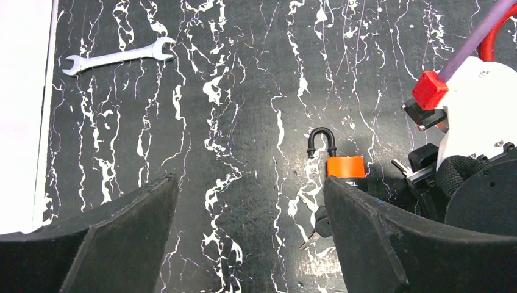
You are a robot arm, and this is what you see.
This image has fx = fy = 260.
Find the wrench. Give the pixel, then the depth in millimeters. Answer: column 118, row 56, 400 mm
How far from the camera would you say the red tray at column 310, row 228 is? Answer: not in this picture
